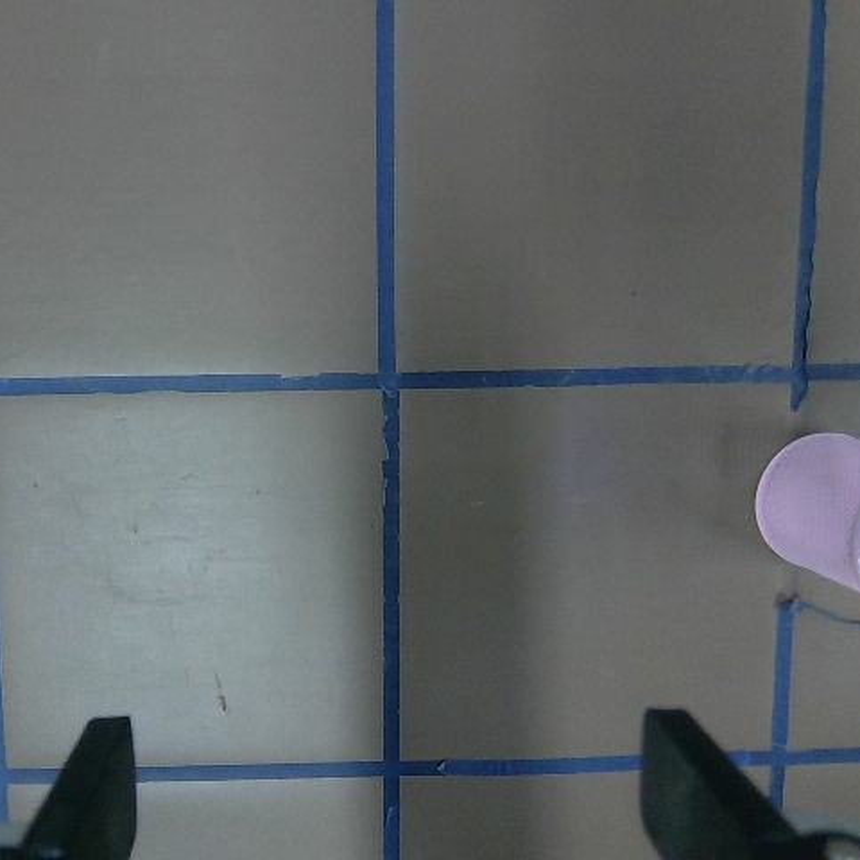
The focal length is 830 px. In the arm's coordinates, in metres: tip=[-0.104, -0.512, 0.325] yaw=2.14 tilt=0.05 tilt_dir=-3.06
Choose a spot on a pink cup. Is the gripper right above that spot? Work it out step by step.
Pink cup: pixel (821, 497)
Where the gripper would land: (331, 491)
Error right in the picture ~ 0.253 m
Error up in the picture ~ 0.001 m
Picture right, in the arm's axes = (cos(yaw), sin(yaw)) = (cos(2.14), sin(2.14)) = (-0.539, 0.842)
Picture up, in the arm's axes = (-sin(yaw), cos(yaw)) = (-0.842, -0.539)
Move = error right * picture right + error up * picture up = 0.253 * (-0.539, 0.842) + 0.001 * (-0.842, -0.539) = (-0.137, 0.212) m
Target = tip + move = (-0.104, -0.512) + (-0.137, 0.212) = (-0.241, -0.300) m
Distance to move = sqrt((-0.137)**2 + 0.212**2) = 0.252 m
Lined up (within 0.02 m)? 0.252 >= 0.02, so no
